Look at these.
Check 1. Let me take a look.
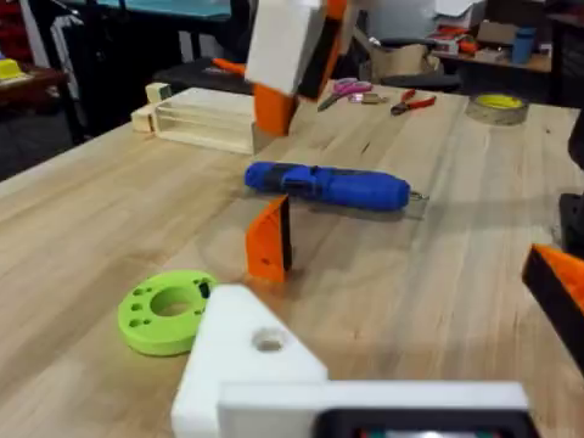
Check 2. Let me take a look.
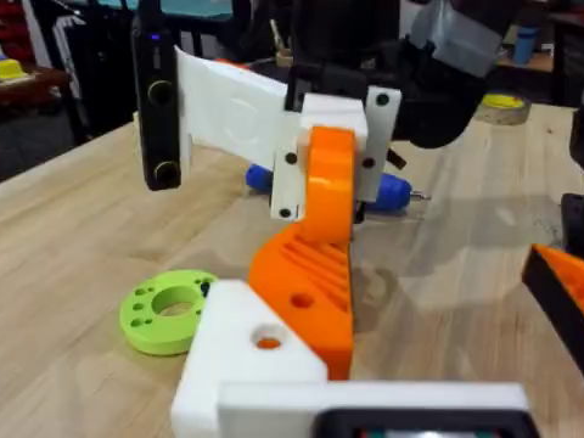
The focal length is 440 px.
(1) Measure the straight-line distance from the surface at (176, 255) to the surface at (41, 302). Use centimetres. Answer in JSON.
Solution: {"result_cm": 12.6}
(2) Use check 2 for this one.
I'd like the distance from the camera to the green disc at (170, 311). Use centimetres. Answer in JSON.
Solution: {"result_cm": 39.5}
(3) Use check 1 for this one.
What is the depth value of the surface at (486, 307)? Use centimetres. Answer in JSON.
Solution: {"result_cm": 38.8}
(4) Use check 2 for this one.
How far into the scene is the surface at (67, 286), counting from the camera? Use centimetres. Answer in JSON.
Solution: {"result_cm": 43.6}
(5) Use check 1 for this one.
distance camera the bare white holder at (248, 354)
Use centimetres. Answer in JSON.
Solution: {"result_cm": 13.0}
